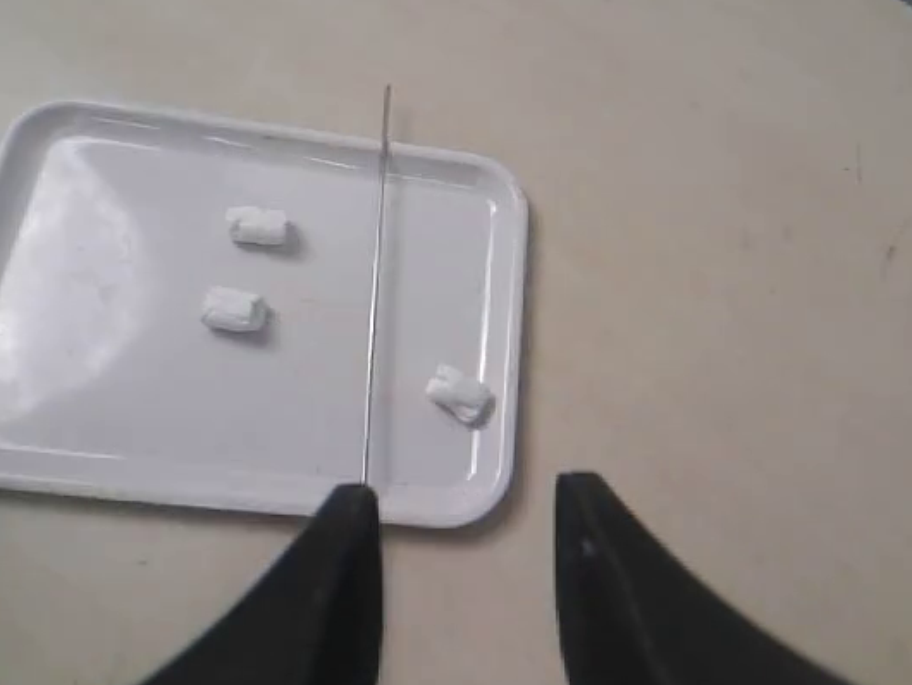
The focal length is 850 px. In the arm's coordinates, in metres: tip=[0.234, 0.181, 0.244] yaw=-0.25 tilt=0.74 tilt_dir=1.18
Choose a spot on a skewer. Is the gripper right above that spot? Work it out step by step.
Skewer: pixel (375, 281)
Going straight down, the gripper lands at: (373, 619)
Offset right in the image ~ -0.006 m
Offset up in the image ~ 0.160 m
Image right, in the arm's axes = (cos(yaw), sin(yaw)) = (cos(-0.25), sin(-0.25)) = (0.969, -0.247)
Image up, in the arm's axes = (-sin(yaw), cos(yaw)) = (0.247, 0.969)
Move = offset right * image right + offset up * image up = -0.006 * (0.969, -0.247) + 0.160 * (0.247, 0.969) = (0.034, 0.157) m
New position = tip + move = (0.234, 0.181) + (0.034, 0.157) = (0.268, 0.338) m
Distance to move = sqrt(0.034**2 + 0.157**2) = 0.161 m
Lined up (within 0.02 m)? 0.161 >= 0.02, so no
